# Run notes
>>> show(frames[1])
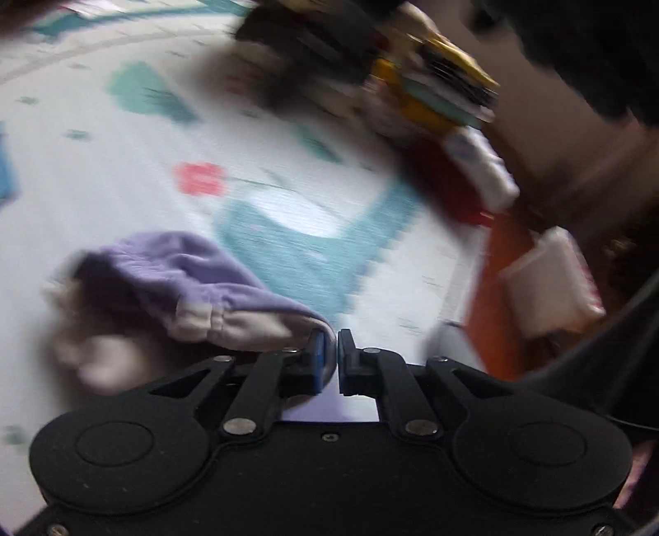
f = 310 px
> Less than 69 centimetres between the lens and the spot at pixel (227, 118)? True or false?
true
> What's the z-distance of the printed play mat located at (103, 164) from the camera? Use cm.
~25.0 centimetres
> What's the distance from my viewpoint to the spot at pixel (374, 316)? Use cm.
~36.0 centimetres
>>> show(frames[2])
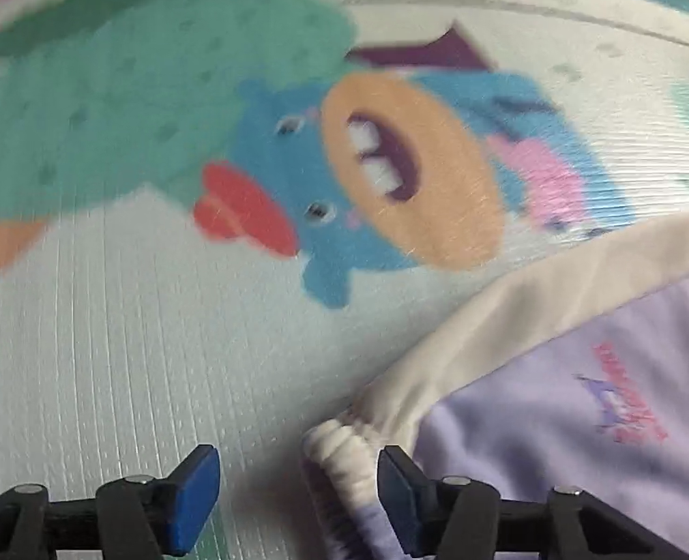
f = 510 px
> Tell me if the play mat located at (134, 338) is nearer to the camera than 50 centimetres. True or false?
true
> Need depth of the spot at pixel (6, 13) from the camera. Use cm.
~39.4 centimetres
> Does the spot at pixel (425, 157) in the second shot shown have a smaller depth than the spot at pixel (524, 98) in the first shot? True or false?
true
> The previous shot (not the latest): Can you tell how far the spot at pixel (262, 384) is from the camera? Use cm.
~7.9 centimetres
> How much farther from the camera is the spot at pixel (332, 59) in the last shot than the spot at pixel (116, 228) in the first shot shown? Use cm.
12.1 centimetres
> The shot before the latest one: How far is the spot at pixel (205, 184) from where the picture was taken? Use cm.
~31.6 centimetres
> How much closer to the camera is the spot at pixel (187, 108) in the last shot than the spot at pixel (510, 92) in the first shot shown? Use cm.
77.6 centimetres
